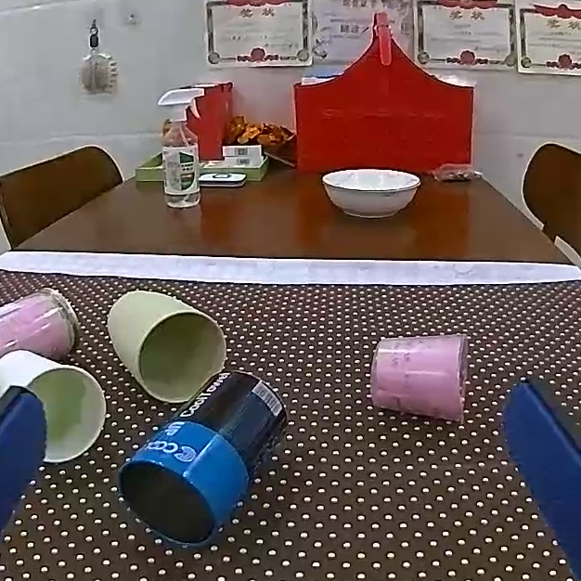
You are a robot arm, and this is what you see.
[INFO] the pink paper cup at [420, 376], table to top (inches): 2.5
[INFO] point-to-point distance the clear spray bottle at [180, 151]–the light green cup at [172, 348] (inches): 23.8
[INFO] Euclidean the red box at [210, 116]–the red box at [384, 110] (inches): 16.5
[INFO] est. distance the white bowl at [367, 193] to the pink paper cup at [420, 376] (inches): 21.5
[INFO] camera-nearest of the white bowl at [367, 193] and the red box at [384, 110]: white bowl
